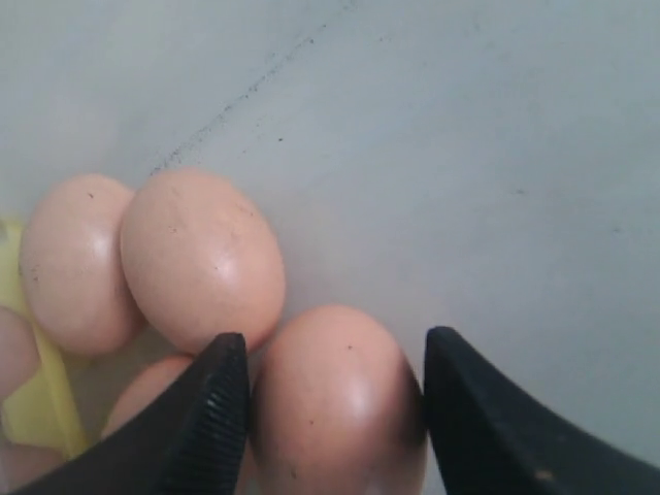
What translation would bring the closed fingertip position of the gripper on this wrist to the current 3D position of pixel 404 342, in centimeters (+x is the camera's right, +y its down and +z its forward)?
(2.0, -0.1, 2.5)

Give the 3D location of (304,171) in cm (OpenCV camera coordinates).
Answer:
(-0.7, -1.8, 16.1)

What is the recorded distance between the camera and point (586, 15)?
4.98 inches

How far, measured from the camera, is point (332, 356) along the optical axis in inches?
4.26

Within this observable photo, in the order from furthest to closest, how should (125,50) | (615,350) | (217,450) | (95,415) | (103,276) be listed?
(125,50) → (95,415) → (103,276) → (615,350) → (217,450)

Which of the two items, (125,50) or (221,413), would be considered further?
(125,50)

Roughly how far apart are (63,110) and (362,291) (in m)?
0.16

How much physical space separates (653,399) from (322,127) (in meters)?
0.11

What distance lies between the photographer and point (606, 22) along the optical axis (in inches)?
4.91

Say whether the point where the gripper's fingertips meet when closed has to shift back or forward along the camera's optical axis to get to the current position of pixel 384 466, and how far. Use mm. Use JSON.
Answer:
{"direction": "back", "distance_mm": 20}

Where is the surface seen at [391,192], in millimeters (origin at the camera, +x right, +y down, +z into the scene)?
(18, -10, 149)

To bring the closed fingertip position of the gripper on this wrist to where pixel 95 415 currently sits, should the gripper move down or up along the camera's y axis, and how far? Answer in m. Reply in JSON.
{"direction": "down", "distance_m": 0.030}

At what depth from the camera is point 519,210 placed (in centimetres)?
13.3

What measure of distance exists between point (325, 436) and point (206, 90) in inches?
5.03

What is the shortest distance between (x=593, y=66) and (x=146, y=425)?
125 mm

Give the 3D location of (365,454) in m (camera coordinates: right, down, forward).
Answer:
(0.007, 0.044, 0.099)

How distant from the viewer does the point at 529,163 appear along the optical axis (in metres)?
0.13

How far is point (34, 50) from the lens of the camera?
22.9 centimetres

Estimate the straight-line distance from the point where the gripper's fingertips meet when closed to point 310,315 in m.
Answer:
0.01

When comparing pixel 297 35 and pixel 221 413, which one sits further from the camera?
pixel 297 35

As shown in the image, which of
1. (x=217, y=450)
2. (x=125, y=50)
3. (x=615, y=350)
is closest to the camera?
(x=217, y=450)

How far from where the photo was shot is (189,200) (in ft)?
0.43

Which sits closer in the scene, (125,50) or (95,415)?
(95,415)

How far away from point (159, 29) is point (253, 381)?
138mm

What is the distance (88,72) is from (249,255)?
134 mm

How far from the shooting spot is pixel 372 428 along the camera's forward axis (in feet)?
0.33

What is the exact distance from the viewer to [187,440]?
7.6 centimetres
